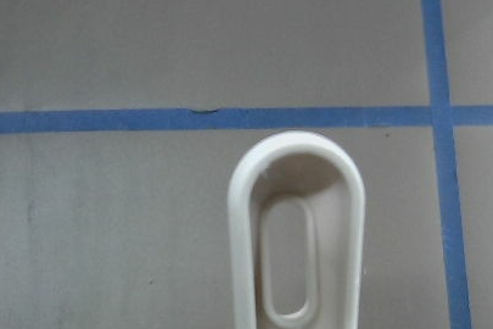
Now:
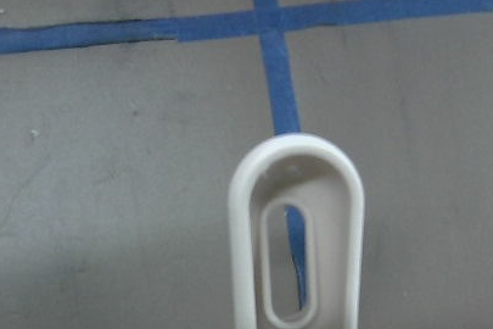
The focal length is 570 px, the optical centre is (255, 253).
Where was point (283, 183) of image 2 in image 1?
moved
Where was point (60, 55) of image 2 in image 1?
out of view
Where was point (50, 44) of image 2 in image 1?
out of view
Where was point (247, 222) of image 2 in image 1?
moved
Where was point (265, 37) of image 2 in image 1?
out of view
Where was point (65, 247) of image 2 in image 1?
out of view
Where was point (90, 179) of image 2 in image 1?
out of view
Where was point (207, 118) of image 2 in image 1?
out of view
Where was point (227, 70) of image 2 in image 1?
out of view
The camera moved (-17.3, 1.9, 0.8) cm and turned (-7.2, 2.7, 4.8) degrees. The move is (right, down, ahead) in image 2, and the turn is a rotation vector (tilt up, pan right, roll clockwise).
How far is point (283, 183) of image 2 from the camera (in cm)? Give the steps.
Match in image 1: it moved, so can't triangulate
Depth ≈ 14.0 cm
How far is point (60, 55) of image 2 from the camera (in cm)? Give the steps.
Match in image 1: out of view, so can't triangulate
Depth ≈ 21.9 cm
